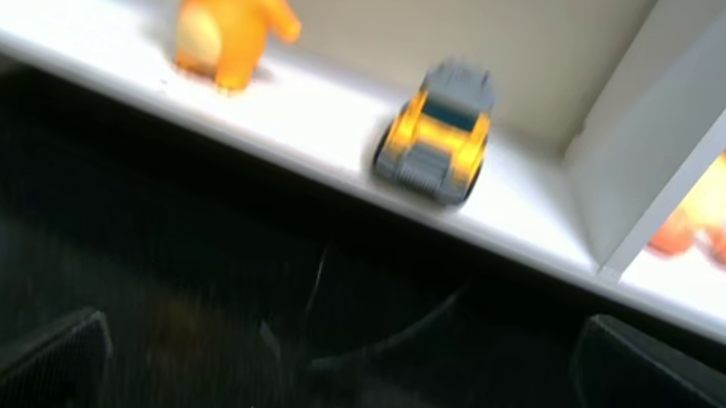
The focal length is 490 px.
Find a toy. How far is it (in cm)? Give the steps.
Pixel: (235, 8)
Opposite edges: (181, 7), (288, 7)
Size in pixels = 288 - 181 = 107 px
Physical size ≈ 7.3 cm
Distance = focal length · physical size / size in pixels = 490 · 7.3 / 107 = 33.4 cm
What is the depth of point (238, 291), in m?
0.33
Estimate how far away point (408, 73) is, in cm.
46.5
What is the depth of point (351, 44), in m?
0.47
